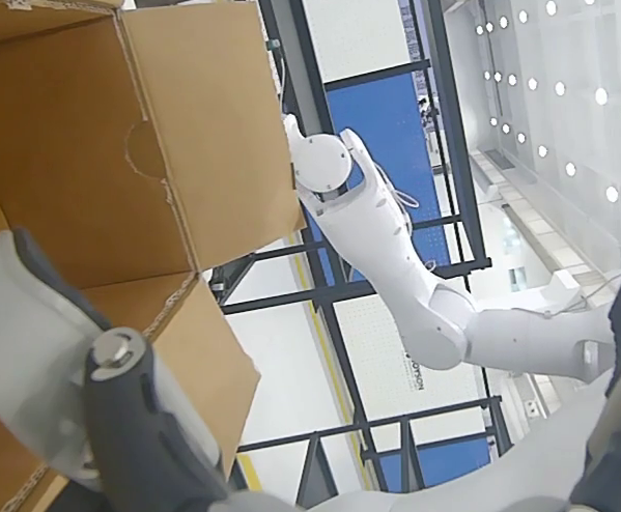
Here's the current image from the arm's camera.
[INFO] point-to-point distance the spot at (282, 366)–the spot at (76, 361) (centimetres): 296
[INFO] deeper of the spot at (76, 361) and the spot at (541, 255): spot at (541, 255)
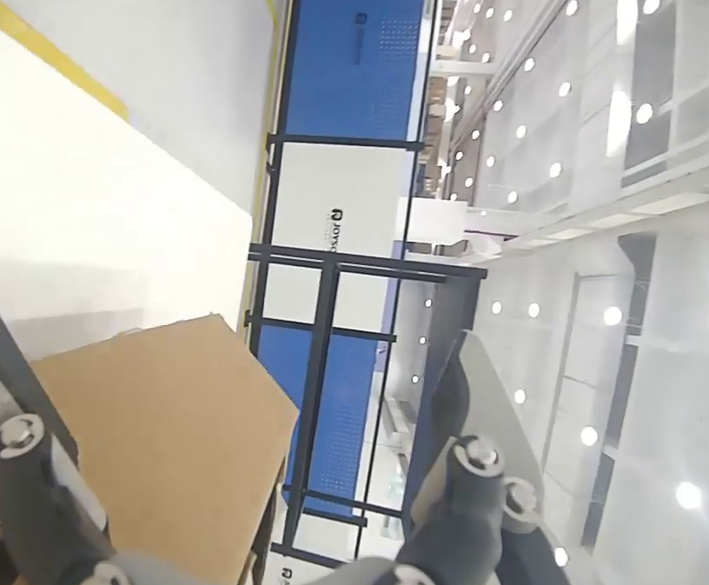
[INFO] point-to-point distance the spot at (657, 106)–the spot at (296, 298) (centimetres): 465
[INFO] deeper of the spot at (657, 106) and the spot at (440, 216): spot at (440, 216)
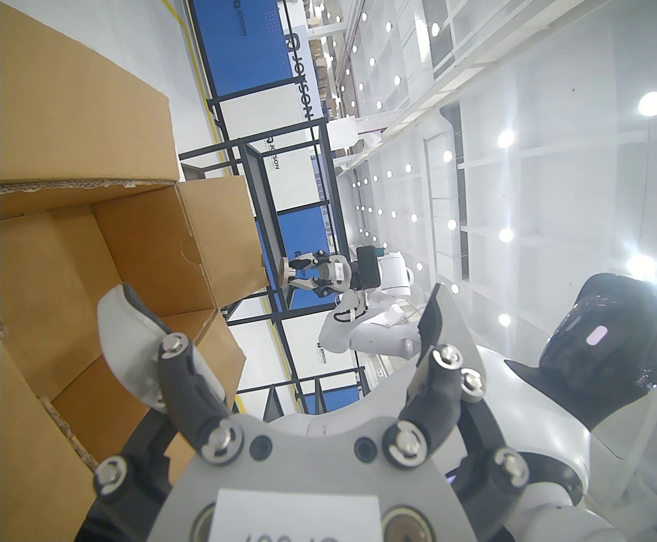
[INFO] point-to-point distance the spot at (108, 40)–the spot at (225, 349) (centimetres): 200
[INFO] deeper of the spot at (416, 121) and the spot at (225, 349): spot at (416, 121)
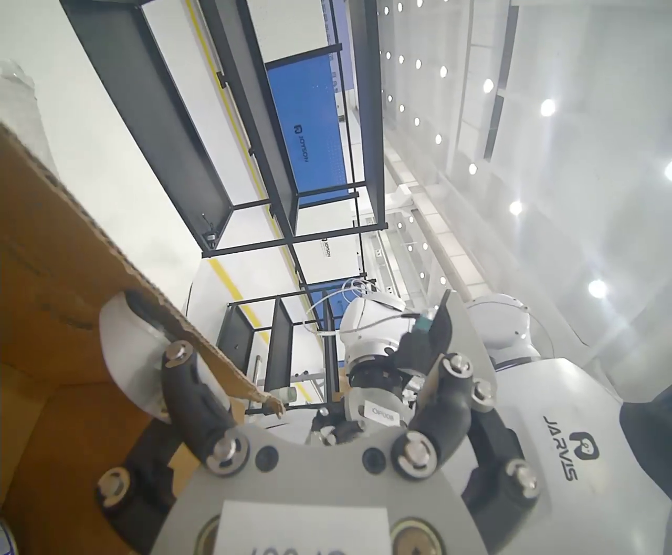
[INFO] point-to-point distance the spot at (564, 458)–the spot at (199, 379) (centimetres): 41
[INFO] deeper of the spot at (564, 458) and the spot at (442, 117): spot at (442, 117)
